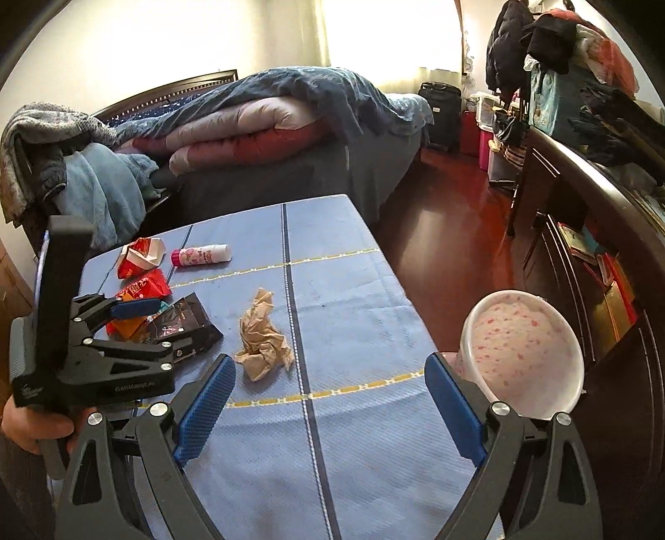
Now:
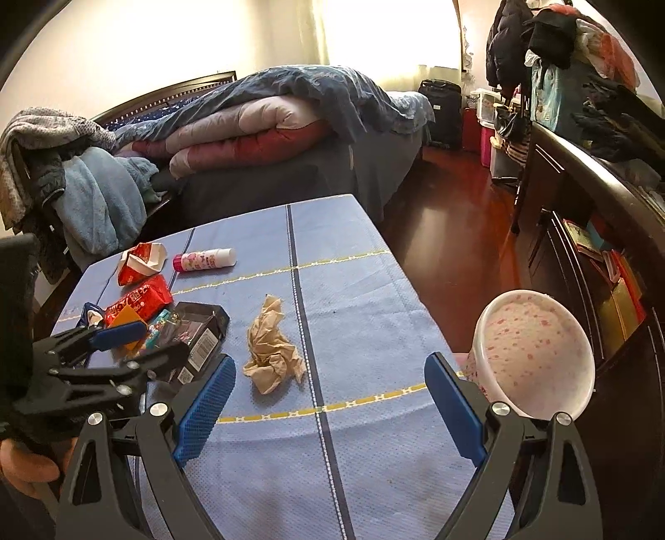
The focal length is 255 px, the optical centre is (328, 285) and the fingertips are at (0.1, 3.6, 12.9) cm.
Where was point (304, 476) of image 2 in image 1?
[289, 460]
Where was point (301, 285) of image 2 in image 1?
[293, 280]
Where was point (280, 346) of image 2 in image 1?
[270, 336]
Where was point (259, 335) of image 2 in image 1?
[250, 325]
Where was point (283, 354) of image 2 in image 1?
[272, 343]
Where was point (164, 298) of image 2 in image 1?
[162, 290]
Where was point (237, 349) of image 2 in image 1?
[230, 339]
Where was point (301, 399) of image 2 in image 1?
[289, 387]
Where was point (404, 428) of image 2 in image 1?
[386, 417]
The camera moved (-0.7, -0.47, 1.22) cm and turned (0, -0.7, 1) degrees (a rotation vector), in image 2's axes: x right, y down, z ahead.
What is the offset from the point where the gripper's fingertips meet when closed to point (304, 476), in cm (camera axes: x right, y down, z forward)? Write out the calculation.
In image 1: (289, 460)
Lens distortion: too large to triangulate
Depth ≈ 13.2 cm
Right of the camera ≈ -1.5 cm
Down from the camera ≈ 12.5 cm
From the fingertips = (right, down, depth) - fingertips = (-1.5, 12.5, 13.2) - (0.1, 3.6, 12.9) = (-1.6, 8.9, 0.3) cm
Would closing now pinch that exact spot? no
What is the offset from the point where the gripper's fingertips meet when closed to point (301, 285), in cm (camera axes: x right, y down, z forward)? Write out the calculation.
In image 1: (293, 280)
Lens distortion: small
With the camera's turn undone = (293, 280) rotated by (0, 0.7, -1) degrees = (296, 281)
Parallax in x = 296 - 301 = -5 px, too small to triangulate
Depth ≈ 25.8 cm
Right of the camera = (x - centre x) * depth / focal length = (301 - 328) * 25.8 / 255 = -2.7 cm
Down from the camera = (y - centre y) * depth / focal length = (285 - 285) * 25.8 / 255 = 0.0 cm
From the fingertips = (right, down, depth) - fingertips = (-2.7, 0.0, 25.8) - (0.1, 3.6, 12.9) = (-2.8, -3.6, 12.9) cm
Would closing now pinch that exact spot? no
